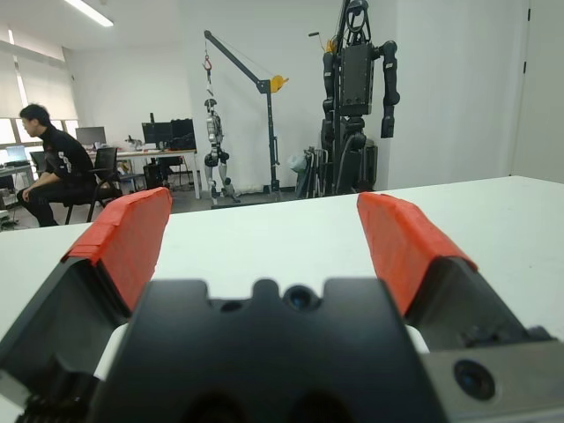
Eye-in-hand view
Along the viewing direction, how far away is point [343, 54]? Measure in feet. 5.8 feet
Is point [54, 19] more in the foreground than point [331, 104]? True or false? False
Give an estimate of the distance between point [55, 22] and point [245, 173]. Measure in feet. 11.0 feet
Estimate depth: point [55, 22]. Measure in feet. 11.6 feet
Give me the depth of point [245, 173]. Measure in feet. 12.0 feet
